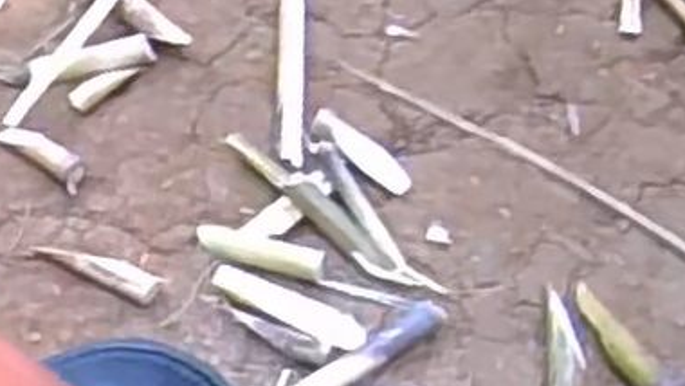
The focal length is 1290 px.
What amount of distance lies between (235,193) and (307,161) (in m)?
0.040

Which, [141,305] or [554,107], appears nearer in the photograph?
[141,305]

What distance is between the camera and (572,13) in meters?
0.732

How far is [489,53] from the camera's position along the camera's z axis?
715 millimetres

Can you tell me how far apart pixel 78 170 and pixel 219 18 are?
0.135 metres

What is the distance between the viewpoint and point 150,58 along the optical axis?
2.309 feet

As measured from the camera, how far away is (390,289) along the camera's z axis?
24.63 inches

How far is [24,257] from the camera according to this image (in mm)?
639

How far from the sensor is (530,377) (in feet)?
1.991

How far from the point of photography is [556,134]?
2.266 feet

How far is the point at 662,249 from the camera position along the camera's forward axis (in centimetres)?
64.8

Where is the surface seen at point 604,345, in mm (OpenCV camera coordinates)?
(121, 70, 610)

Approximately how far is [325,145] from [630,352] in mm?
179

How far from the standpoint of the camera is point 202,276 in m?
0.630

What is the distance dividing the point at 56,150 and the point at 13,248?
0.181 feet

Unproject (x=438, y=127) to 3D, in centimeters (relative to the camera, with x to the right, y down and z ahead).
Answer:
(5.0, -3.5, 68.6)

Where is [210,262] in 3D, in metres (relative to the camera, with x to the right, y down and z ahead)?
(-0.065, 0.034, 0.634)

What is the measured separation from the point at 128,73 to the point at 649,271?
291 millimetres

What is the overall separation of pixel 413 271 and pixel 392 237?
0.025 meters

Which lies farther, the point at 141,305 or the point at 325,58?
the point at 325,58

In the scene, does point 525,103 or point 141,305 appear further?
point 525,103
